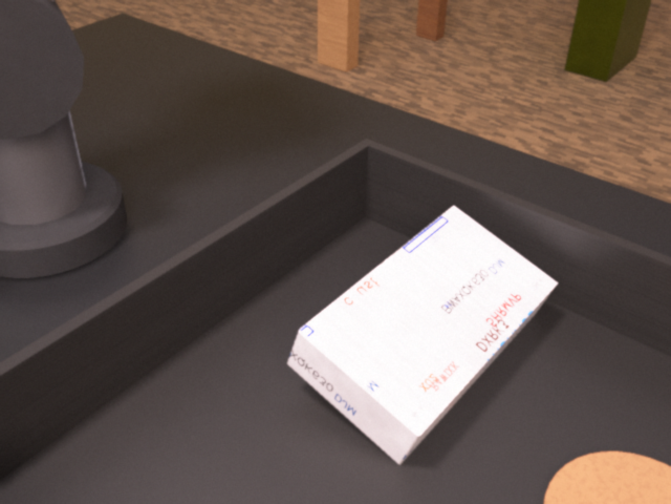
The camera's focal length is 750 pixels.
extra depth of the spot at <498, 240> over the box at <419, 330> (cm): 7.4
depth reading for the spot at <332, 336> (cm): 45.9
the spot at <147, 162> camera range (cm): 74.4
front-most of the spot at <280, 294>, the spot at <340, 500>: spot at <340, 500>
